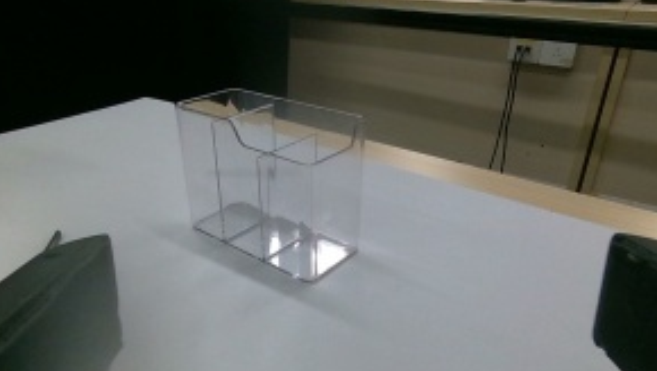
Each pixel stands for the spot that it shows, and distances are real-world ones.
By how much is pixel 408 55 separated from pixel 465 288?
4.669 feet

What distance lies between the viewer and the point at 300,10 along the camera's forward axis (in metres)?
1.421

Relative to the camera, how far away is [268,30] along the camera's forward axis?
1.466 metres

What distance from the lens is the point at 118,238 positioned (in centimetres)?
37.1

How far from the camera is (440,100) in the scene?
1629mm

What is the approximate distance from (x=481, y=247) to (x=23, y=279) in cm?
33.5

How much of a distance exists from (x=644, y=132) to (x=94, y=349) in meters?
1.543

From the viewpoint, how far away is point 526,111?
1.488m

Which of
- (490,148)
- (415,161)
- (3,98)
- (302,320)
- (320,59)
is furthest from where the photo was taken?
(320,59)

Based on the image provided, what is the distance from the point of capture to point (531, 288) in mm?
320

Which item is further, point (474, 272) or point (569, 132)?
point (569, 132)

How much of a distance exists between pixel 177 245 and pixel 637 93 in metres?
1.356

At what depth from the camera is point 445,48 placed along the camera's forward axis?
156.7 centimetres

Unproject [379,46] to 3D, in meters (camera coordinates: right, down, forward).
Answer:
(0.169, -0.465, 1.693)

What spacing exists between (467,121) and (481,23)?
0.499 metres

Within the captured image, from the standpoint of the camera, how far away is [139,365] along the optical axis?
0.251 metres

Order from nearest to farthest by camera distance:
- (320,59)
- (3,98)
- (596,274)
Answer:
(596,274)
(3,98)
(320,59)

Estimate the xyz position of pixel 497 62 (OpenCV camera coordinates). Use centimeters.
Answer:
(49.3, -35.9, 148.5)

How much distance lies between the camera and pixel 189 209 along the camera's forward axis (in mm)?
417

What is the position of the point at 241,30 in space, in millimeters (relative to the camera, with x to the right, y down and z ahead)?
(-260, -460, 1487)

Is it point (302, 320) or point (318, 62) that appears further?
point (318, 62)
